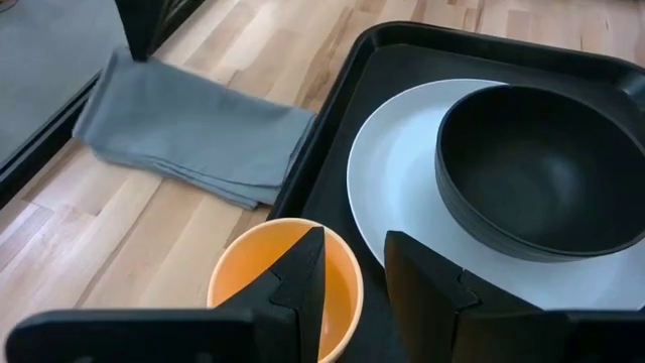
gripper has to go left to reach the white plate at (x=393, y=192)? No
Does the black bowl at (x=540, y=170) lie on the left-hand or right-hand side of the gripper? Right
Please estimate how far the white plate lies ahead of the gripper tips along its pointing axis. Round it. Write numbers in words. Eight inches
